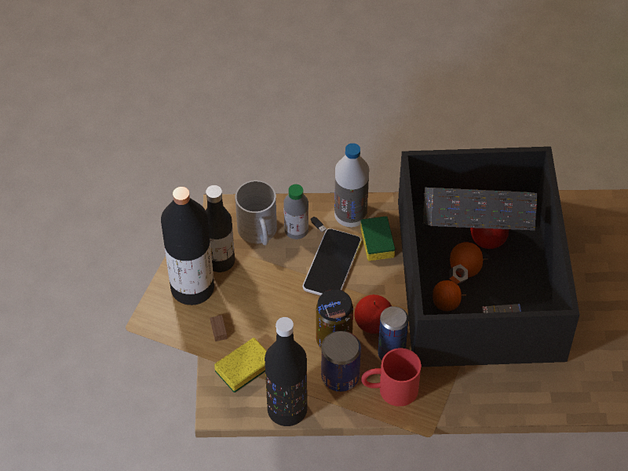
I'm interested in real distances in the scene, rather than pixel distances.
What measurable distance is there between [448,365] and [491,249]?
0.959 feet

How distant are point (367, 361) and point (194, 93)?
155.8 centimetres

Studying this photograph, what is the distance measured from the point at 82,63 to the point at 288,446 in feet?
4.503

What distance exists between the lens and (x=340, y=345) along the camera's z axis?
9.177 ft

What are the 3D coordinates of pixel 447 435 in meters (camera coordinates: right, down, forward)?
(0.322, 0.483, 3.614)

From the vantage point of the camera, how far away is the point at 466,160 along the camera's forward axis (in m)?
3.004

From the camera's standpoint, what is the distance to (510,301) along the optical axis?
298.1 cm

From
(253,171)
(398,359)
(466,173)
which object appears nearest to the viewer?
(398,359)

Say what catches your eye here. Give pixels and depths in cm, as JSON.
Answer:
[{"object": "block", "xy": [218, 328], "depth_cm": 292.6}, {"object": "phone", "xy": [332, 261], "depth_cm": 303.0}]

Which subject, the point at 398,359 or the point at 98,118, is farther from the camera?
the point at 98,118

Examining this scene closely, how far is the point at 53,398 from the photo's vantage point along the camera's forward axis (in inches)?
144.66

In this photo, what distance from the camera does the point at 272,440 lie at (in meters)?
3.606

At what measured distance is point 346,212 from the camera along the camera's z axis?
3052 mm

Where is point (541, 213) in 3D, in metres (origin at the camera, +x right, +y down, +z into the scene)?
(0.466, -0.046, 3.070)

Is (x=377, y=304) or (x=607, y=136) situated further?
(x=607, y=136)

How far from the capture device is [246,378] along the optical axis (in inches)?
112.38

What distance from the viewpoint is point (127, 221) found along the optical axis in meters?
3.986

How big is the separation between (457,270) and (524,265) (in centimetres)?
16.5
